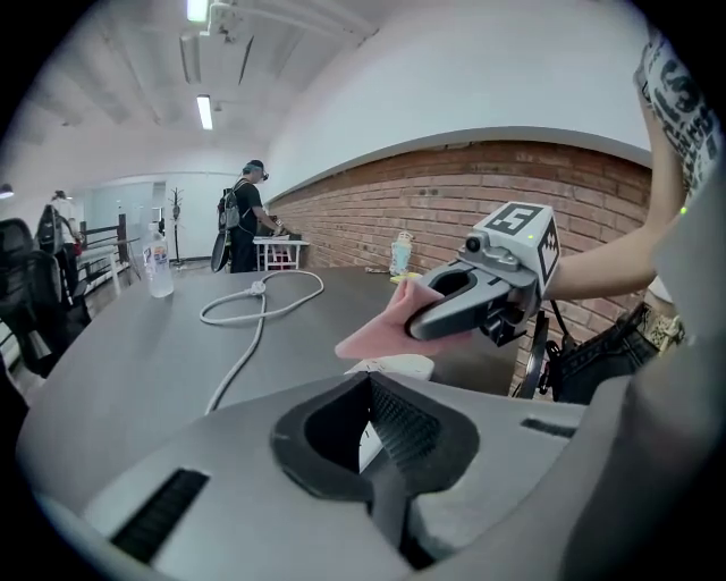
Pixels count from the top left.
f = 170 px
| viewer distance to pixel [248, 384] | 18.6 centimetres |
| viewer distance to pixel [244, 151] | 301.4 centimetres |
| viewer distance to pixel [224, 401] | 15.1 centimetres |
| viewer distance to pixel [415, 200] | 85.5 centimetres |
